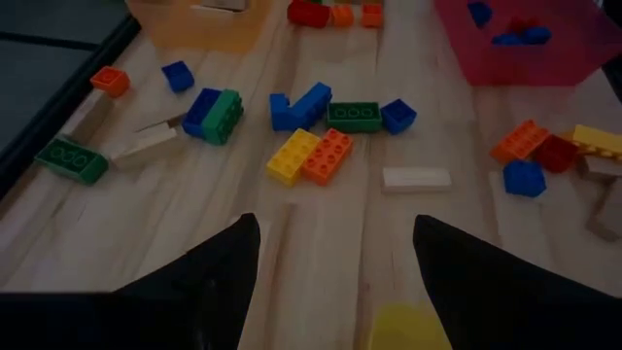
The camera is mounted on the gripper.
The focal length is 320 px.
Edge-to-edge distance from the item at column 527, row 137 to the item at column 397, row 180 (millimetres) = 74 mm
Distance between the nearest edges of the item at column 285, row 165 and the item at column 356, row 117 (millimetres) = 24 mm
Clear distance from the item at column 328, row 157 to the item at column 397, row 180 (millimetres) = 42 mm
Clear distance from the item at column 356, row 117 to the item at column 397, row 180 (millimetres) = 59 mm
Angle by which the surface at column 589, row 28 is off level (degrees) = 87°
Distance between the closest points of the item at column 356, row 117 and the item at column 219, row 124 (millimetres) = 105 mm
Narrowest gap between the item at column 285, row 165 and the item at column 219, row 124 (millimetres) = 67 mm
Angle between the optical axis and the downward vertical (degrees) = 34°
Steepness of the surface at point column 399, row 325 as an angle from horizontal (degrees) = 1°
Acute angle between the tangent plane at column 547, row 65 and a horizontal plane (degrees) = 87°
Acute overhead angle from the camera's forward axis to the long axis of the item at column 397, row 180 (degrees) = 90°
